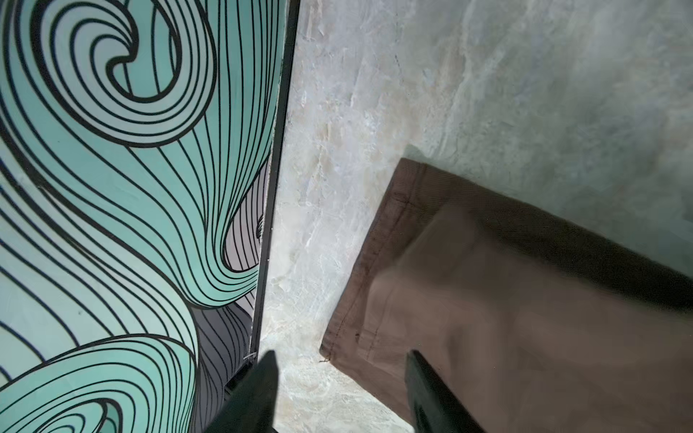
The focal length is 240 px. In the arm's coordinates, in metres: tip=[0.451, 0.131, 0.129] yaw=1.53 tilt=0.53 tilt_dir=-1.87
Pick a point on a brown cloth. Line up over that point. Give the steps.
Brown cloth: pixel (569, 327)
Going straight down, the gripper lands at: (411, 246)
Offset right in the image ≈ 0.096 m
Offset up in the image ≈ -0.021 m
Image right, in the arm's axes = (cos(yaw), sin(yaw)) = (cos(1.53), sin(1.53)) = (0.041, 0.999)
Image up, in the arm's axes = (-sin(yaw), cos(yaw)) = (-0.999, 0.041)
Move = offset right × image right + offset up × image up = 0.096 × (0.041, 0.999) + (-0.021) × (-0.999, 0.041) = (0.025, 0.095) m
Target = tip + move = (0.451, 0.131) + (0.025, 0.095) = (0.476, 0.226) m
Distance to move = √(0.025² + 0.095²) = 0.098 m
Already lined up (within 0.02 m)? 0.098 ≥ 0.02, so no
